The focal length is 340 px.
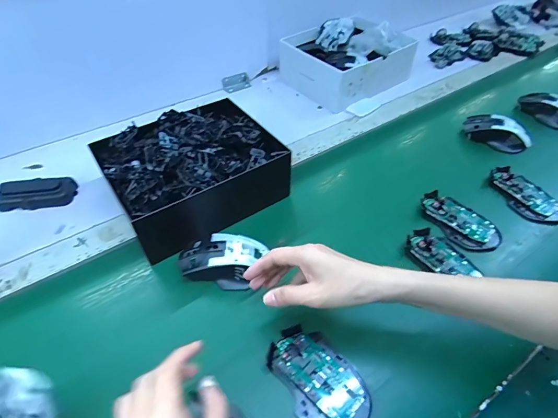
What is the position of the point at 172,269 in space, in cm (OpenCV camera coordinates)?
(-13.9, 8.0, 45.0)

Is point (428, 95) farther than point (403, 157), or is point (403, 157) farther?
point (428, 95)

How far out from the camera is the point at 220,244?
1.412 feet

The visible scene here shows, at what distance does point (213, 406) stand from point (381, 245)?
0.606 meters

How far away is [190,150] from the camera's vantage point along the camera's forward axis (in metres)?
0.459

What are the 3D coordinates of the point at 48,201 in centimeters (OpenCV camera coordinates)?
(-34.0, -1.0, 50.8)

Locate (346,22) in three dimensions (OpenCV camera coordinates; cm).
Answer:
(15.6, -43.2, 79.7)

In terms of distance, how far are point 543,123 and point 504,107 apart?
12.6 cm

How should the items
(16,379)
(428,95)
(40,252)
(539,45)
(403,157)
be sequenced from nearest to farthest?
(16,379) → (40,252) → (403,157) → (428,95) → (539,45)

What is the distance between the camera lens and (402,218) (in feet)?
2.418

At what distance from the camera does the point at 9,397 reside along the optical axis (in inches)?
11.31

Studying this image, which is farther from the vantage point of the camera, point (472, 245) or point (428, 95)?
point (428, 95)

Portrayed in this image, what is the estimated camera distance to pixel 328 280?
12.67 inches

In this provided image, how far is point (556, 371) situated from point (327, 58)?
64.0 centimetres

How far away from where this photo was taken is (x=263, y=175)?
0.503m

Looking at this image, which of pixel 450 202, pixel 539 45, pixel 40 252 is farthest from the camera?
pixel 539 45

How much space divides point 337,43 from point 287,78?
5.13 inches

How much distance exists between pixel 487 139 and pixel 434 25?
501 millimetres

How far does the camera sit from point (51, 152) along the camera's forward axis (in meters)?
0.605

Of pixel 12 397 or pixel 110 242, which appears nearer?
pixel 12 397

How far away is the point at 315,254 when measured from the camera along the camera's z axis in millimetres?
337

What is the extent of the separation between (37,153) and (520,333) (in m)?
0.745

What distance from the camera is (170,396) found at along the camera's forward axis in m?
0.242
